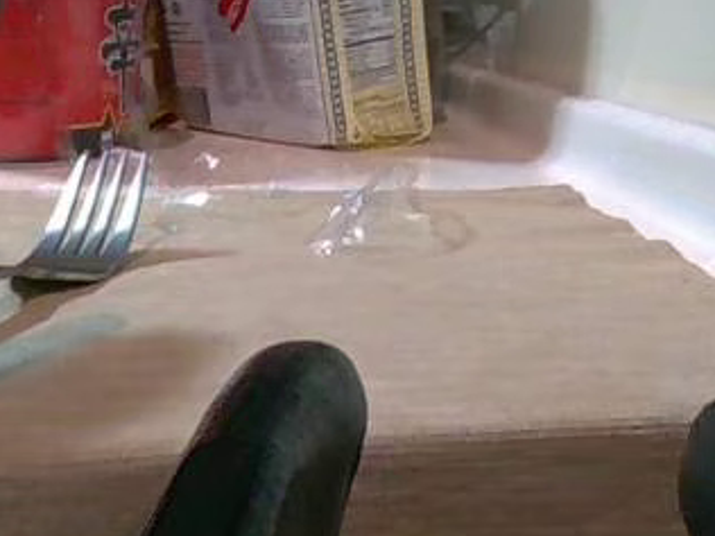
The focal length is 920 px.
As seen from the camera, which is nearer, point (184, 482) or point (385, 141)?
point (184, 482)

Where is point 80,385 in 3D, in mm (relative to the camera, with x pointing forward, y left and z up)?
(195, 56, -24)

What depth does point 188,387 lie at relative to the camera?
19.3cm

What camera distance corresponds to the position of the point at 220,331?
226 millimetres

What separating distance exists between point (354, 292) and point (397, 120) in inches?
11.76

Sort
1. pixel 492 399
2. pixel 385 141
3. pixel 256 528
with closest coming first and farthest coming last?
pixel 256 528 → pixel 492 399 → pixel 385 141

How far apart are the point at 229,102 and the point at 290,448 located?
0.499 meters

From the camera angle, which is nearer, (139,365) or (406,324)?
(139,365)

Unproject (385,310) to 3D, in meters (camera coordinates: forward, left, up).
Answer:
(0.243, -0.008, -0.011)

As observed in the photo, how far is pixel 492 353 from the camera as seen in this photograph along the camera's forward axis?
0.211 meters

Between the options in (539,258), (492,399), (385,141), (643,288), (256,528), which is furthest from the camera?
(385,141)

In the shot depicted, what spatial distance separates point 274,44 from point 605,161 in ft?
0.669

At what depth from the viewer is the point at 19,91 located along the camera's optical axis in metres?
0.448

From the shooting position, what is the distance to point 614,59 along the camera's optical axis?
1.417 feet

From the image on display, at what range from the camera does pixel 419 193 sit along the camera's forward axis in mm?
393

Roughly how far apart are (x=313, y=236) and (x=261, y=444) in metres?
0.242

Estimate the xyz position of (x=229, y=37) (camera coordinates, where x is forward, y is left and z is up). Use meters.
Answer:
(0.543, 0.070, 0.128)

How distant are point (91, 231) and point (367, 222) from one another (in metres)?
0.098

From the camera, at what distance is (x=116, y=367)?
204 millimetres

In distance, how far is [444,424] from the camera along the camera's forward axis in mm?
176

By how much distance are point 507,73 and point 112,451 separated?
47.6 centimetres

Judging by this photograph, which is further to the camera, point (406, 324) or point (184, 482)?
point (406, 324)

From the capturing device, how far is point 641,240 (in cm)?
31.9
